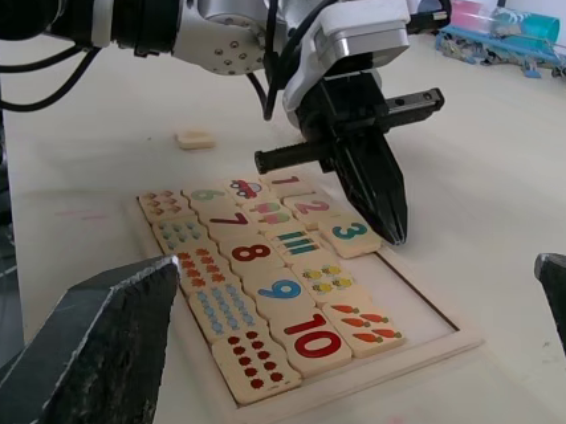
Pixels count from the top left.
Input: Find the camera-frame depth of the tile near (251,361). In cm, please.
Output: 21.9 centimeters
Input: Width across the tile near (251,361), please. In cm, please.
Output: 2.9 centimeters
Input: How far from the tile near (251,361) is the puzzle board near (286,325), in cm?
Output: 2.7 centimeters
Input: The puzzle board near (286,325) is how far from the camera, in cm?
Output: 23.9 centimeters
